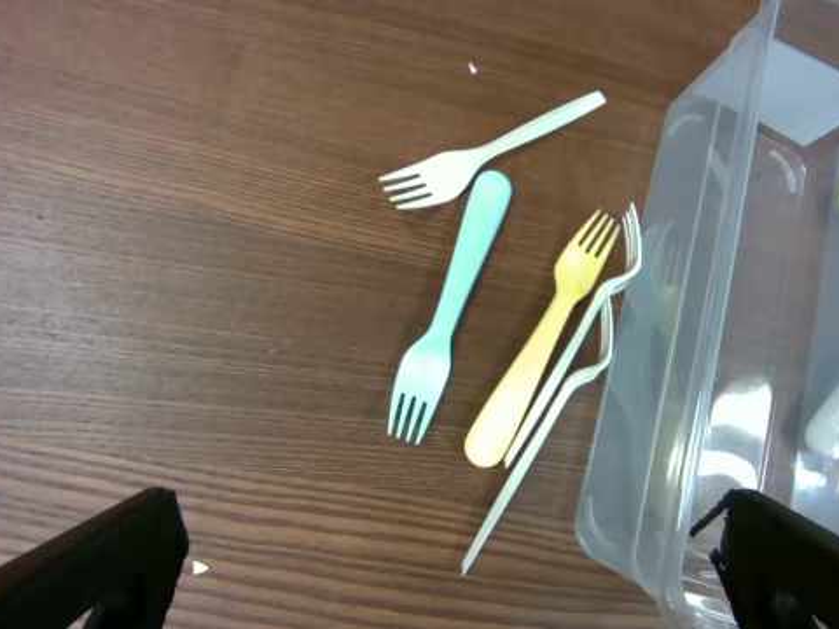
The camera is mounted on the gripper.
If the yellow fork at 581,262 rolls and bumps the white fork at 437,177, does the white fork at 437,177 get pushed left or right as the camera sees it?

left

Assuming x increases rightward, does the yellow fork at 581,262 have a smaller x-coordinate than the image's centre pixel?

no

